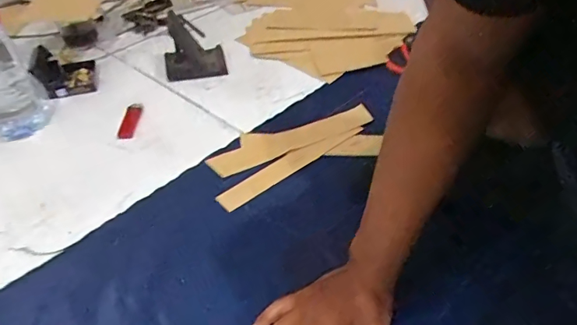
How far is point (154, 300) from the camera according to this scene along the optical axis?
19.72 inches

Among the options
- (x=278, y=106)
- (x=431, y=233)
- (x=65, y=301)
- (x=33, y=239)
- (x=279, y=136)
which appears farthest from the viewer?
(x=278, y=106)

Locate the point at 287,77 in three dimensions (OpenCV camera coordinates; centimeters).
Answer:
(-0.1, -15.5, 83.9)

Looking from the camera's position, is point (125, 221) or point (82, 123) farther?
point (82, 123)

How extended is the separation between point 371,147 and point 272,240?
0.695 feet

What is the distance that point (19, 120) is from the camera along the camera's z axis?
0.740 m

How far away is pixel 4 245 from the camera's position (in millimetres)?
561

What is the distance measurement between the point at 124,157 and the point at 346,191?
33.1 cm

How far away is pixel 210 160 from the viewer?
2.198 feet

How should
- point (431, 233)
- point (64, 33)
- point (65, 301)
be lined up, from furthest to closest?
point (64, 33) → point (65, 301) → point (431, 233)

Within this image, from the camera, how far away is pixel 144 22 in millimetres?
1026

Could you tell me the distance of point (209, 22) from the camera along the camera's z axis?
103.2 cm

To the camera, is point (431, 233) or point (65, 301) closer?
point (431, 233)

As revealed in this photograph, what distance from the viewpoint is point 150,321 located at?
482 millimetres

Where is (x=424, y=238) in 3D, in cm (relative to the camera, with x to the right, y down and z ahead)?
(13.4, 7.5, 44.9)

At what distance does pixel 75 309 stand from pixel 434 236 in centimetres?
37.9

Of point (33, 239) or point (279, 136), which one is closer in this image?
point (33, 239)

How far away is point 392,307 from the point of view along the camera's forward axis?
1.453ft

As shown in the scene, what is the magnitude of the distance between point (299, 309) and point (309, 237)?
0.438 feet

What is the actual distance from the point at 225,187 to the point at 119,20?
2.048ft

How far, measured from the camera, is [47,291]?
0.507 metres

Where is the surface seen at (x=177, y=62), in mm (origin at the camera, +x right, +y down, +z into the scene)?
(-210, -189, 872)

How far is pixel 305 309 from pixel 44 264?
32.3 cm
